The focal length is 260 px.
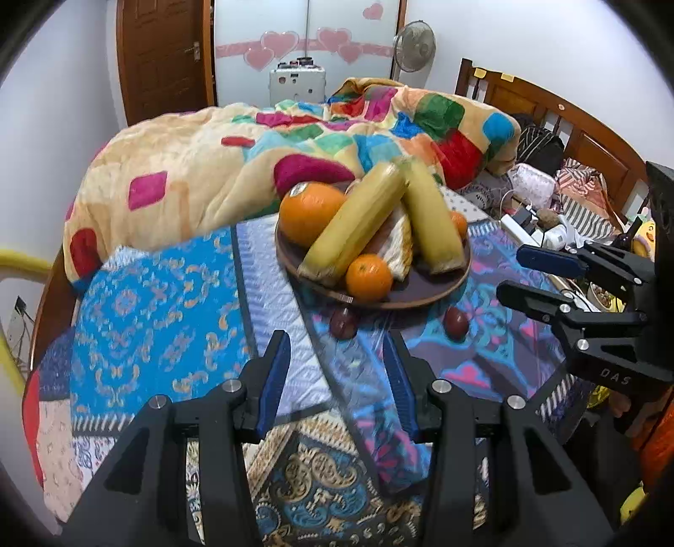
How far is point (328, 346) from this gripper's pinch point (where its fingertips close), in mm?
57

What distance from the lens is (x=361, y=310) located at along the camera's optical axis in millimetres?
206

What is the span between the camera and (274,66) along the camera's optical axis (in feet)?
4.66

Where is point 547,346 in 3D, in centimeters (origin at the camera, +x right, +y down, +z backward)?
(20.0, 7.1, -17.9)

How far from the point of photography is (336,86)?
1677 mm

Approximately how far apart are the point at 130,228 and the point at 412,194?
19.37 inches

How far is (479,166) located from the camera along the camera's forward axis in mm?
560

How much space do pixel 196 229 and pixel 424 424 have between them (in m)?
0.44

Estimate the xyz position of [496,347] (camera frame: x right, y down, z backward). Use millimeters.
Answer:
(132, 63, -182)

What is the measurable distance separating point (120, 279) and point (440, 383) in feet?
1.02

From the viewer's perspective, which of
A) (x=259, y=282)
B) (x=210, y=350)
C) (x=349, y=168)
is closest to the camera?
(x=210, y=350)

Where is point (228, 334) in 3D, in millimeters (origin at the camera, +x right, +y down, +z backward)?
(-86, 49, -187)

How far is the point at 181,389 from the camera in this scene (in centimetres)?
15.0

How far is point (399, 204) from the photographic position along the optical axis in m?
0.22

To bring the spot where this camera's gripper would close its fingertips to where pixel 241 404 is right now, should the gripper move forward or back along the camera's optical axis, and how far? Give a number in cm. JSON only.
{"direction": "back", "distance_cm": 6.1}

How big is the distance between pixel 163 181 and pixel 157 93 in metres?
2.25

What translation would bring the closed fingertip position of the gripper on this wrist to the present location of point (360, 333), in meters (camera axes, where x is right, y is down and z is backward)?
(0.017, 0.012, -0.062)

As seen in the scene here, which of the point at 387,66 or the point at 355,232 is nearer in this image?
the point at 355,232

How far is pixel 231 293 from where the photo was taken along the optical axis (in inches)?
8.51

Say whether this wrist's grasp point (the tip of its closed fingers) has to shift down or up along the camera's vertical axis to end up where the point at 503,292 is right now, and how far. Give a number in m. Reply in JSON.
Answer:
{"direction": "up", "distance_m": 0.021}

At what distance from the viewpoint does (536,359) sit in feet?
0.56

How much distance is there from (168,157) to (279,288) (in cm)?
47.9

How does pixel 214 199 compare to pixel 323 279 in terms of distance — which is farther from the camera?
pixel 214 199

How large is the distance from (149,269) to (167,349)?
0.11 m

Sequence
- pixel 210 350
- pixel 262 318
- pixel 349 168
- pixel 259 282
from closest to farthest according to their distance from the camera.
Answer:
pixel 210 350 → pixel 262 318 → pixel 259 282 → pixel 349 168

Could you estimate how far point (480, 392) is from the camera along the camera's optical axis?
0.507ft

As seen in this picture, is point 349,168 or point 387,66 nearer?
point 349,168
